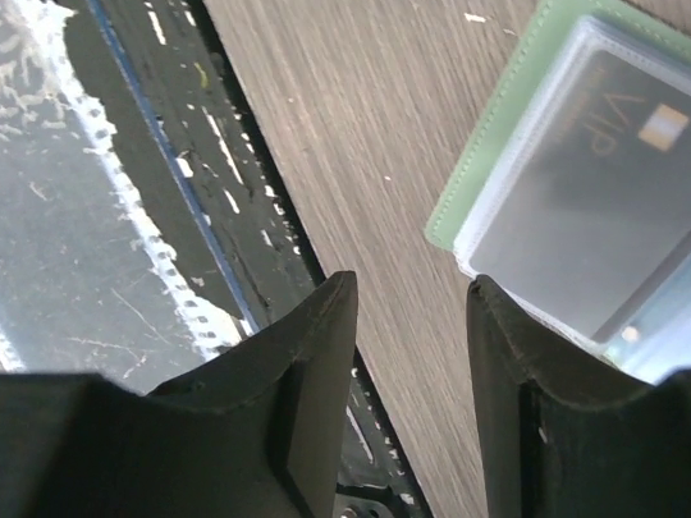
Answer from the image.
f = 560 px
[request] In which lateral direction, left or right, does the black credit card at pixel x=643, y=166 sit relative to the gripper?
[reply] I'm going with right.
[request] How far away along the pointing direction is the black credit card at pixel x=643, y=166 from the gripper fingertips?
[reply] 26 mm from the fingertips.
